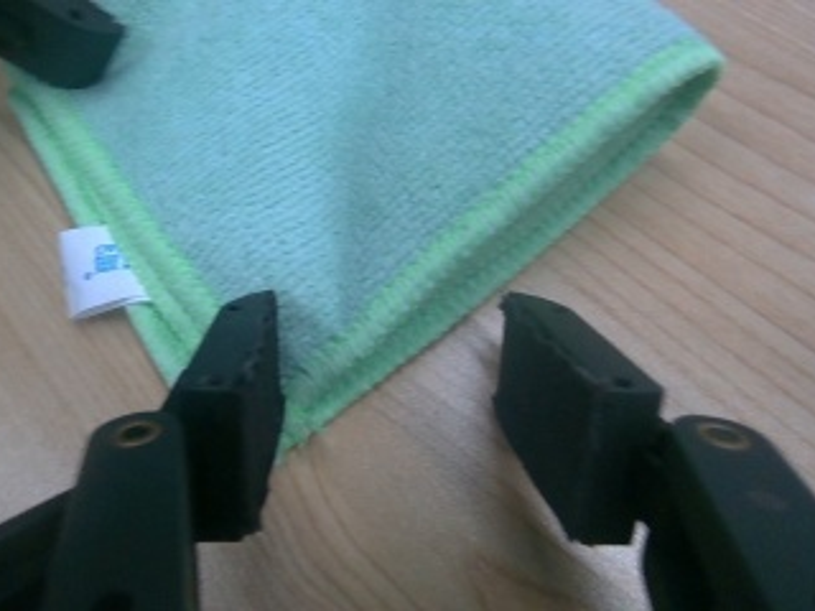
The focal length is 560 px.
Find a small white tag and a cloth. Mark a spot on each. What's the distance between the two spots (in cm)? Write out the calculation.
Small white tag: pixel (105, 288), depth ≈ 12.5 cm
Cloth: pixel (342, 154), depth ≈ 12.2 cm
Difference in the image plane ≈ 6.1 cm
Depth difference = 12.5 - 12.2 = 0.3 cm
Distance = √(difference in the image plane² + depth difference²) = √(6.1² + 0.3²) = 6.1 cm
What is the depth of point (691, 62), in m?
0.099
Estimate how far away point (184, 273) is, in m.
0.124
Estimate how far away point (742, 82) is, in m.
0.133
